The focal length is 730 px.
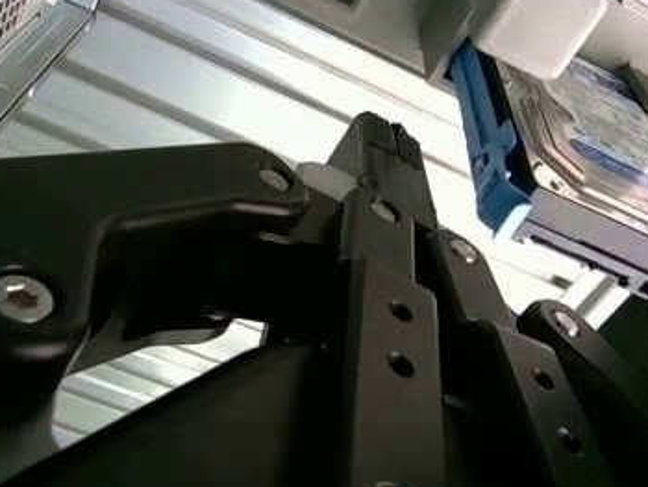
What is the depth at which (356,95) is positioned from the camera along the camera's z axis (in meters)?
0.371

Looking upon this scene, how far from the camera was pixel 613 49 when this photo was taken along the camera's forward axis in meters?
0.341

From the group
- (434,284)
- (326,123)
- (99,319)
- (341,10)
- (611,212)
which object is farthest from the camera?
(326,123)

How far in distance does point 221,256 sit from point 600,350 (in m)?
0.062

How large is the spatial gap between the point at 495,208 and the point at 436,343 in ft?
0.430

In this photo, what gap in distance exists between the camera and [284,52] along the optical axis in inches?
14.13

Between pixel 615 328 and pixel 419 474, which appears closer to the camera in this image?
pixel 419 474

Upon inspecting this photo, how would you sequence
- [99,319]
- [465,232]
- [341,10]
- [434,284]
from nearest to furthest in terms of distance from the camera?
[99,319], [434,284], [341,10], [465,232]

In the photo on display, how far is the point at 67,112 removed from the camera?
384mm

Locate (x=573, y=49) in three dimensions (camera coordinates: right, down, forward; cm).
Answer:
(7.0, -5.4, 20.2)

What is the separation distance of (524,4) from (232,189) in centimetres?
12.4

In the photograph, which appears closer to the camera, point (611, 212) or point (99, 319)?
point (99, 319)

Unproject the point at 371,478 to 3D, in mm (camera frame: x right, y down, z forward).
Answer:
(4, 21, 68)

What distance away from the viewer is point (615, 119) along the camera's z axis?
0.948ft

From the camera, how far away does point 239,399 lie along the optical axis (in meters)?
0.080

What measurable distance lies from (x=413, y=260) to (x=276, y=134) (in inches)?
10.99

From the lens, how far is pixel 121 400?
52.1 cm

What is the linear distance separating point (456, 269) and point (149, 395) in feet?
1.419

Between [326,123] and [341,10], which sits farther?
[326,123]

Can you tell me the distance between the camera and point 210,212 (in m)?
0.101

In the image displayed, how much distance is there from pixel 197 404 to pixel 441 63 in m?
0.259

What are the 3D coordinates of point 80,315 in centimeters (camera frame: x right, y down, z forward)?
(-2.4, 0.7, 7.4)

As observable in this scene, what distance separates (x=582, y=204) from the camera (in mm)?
220
